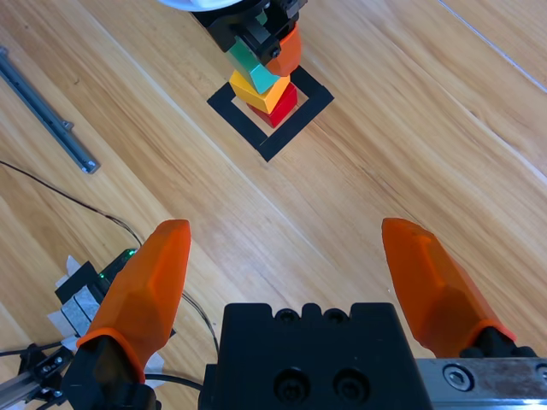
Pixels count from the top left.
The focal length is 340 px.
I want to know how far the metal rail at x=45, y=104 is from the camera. 40.0 centimeters.
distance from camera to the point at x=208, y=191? The point at x=208, y=191 sits about 37.5 centimeters away.
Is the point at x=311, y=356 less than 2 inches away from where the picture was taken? no
